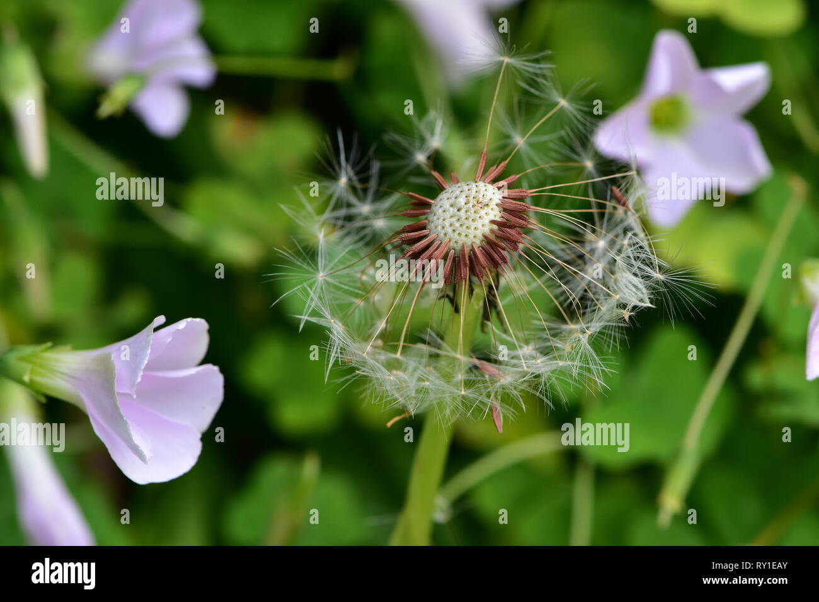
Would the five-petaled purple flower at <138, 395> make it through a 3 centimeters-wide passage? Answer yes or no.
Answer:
Yes
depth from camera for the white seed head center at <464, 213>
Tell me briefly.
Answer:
About 11.1 centimeters.
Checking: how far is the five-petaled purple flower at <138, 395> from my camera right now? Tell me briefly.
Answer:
It's about 12.0 centimeters away.
